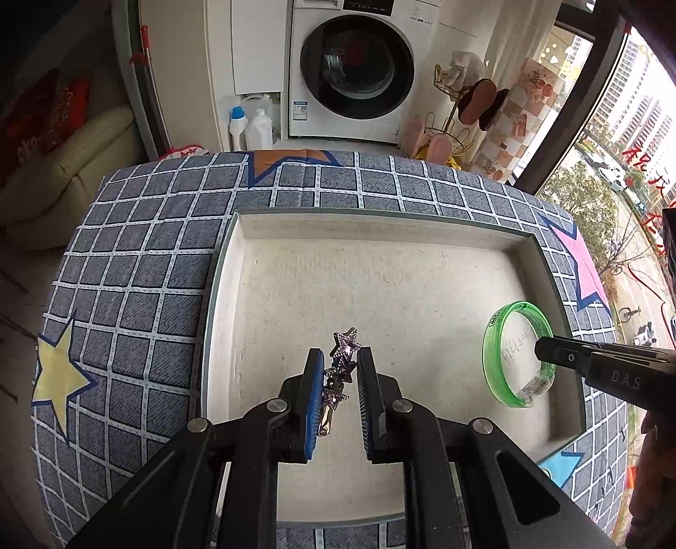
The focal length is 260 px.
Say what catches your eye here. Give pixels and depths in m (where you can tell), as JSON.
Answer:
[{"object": "purple star hair clip", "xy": [344, 351], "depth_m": 0.119}, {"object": "bangle", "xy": [492, 351]}, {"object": "shallow tray", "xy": [422, 303], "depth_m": 0.198}, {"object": "shoe rack", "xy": [448, 121], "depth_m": 0.968}, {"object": "washing machine", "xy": [359, 68], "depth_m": 0.770}]

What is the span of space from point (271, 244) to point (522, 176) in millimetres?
1204

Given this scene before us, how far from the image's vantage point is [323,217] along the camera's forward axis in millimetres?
196

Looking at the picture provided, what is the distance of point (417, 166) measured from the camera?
0.930 ft

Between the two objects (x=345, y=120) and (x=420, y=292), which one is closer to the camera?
(x=420, y=292)

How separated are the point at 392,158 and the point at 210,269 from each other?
23.6 centimetres

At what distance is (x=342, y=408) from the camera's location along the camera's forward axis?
0.15 metres

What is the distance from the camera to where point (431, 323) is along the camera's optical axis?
190 mm

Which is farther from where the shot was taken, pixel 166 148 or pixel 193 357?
pixel 166 148

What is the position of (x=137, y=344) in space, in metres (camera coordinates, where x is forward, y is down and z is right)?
(0.157, 0.044, -0.161)

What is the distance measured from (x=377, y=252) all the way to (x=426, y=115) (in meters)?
1.21

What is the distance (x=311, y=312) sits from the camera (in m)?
0.18

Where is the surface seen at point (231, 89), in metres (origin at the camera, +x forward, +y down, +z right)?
(0.851, -0.906, -0.495)

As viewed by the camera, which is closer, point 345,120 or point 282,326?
point 282,326

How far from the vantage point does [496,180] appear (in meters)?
0.84

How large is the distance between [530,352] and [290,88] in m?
1.28

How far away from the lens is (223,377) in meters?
0.15

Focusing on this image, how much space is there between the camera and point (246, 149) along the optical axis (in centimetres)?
101.9
